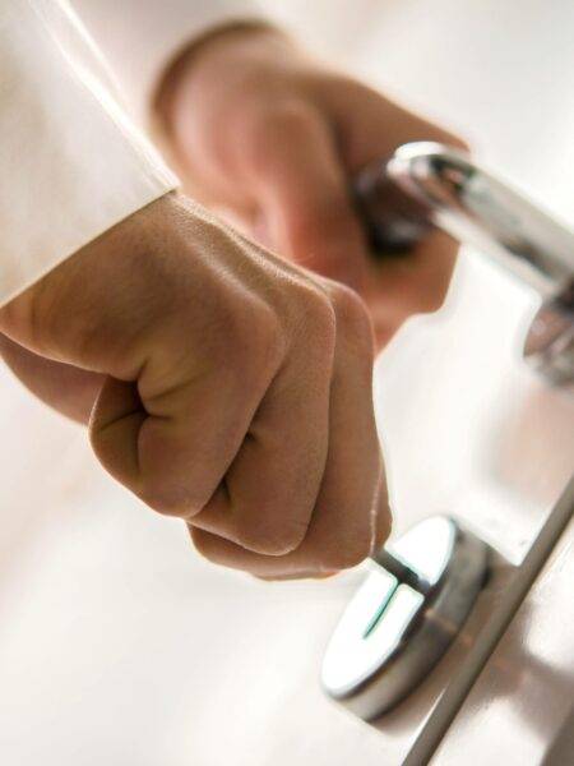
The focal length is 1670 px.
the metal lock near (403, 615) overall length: 0.050 m
